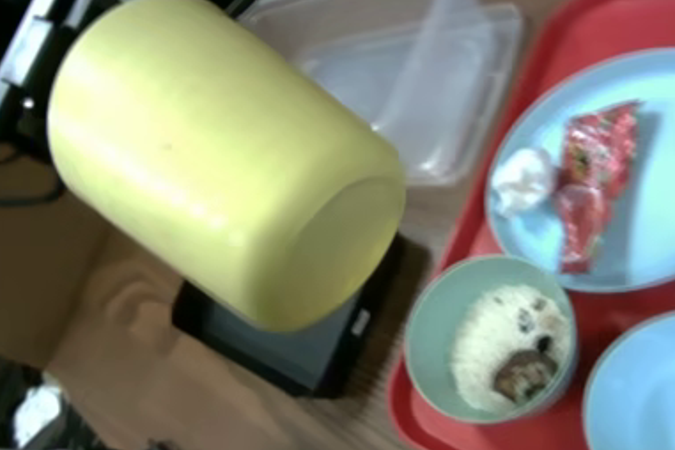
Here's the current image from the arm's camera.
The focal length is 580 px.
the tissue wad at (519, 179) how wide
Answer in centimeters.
5.2 cm.

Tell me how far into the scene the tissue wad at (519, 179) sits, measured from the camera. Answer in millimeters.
422 mm.

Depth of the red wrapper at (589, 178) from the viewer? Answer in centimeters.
41.4 cm.

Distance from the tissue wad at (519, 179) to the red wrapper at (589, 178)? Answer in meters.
0.048 m.

